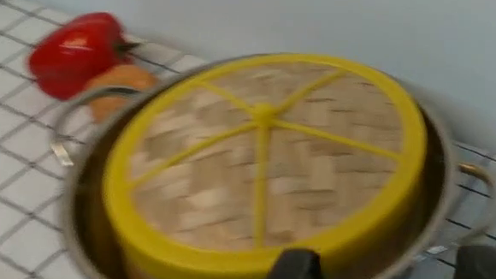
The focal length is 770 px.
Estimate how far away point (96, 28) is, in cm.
73.0
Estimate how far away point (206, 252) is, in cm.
47.0
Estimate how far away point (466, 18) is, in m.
0.619
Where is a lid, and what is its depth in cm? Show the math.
Position in the image: (266, 159)
Edge pixels: (110, 220), (422, 116)
Size in pixels = √((422 - 110)² + (220 - 116)²) = 329 px
Actual size ≈ 22.2 cm
Depth = focal length · actual size / size in pixels = 770 · 22.2 / 329 = 52.0 cm
